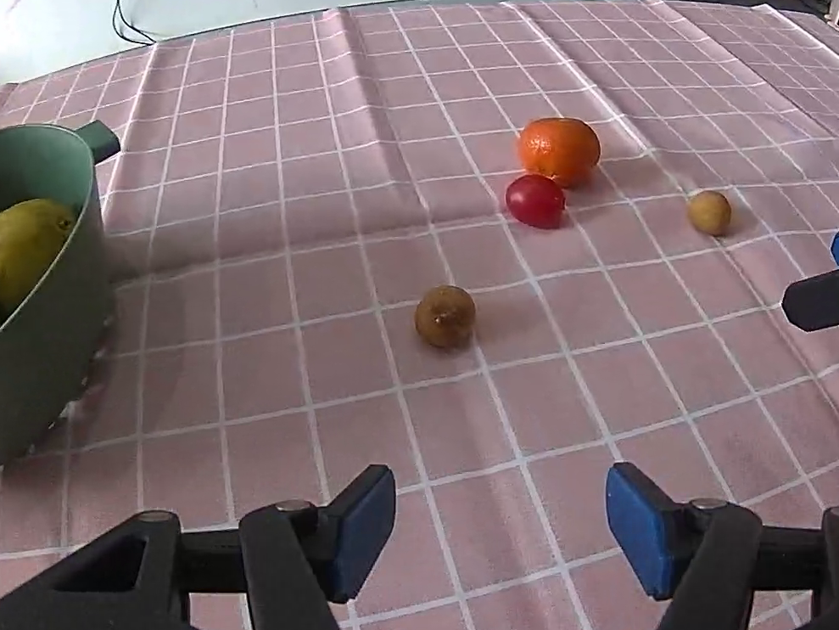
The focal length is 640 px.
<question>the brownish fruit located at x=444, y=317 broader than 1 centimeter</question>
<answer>Yes.</answer>
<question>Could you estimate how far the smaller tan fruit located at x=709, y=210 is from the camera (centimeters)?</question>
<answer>About 34.3 centimeters from the camera.</answer>
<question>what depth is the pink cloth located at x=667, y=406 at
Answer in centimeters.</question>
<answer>27.2 centimeters from the camera.</answer>
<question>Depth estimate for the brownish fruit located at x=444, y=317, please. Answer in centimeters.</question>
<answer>Its depth is about 27.1 centimeters.</answer>
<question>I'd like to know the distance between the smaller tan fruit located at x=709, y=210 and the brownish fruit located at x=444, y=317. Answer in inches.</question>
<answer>6.7 inches</answer>
